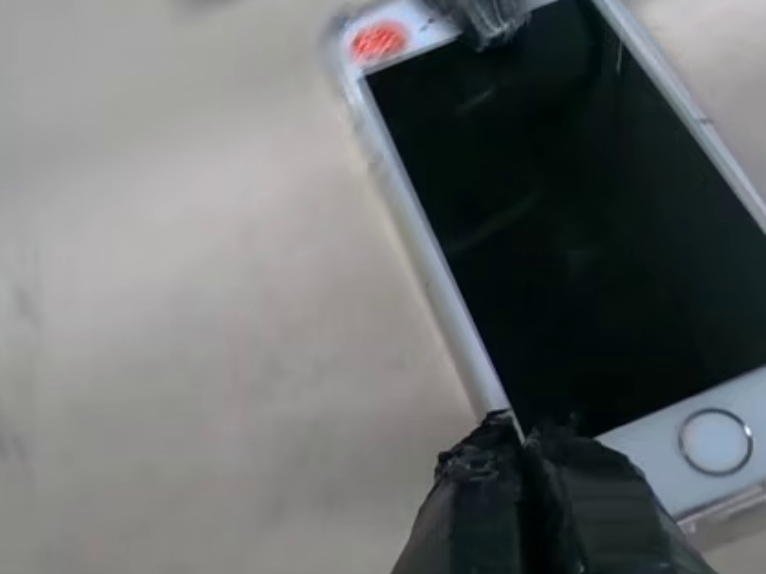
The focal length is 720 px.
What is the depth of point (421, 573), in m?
0.066
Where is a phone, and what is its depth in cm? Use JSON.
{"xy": [721, 359], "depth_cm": 10.6}
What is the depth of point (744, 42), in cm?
13.2
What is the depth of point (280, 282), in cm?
13.0
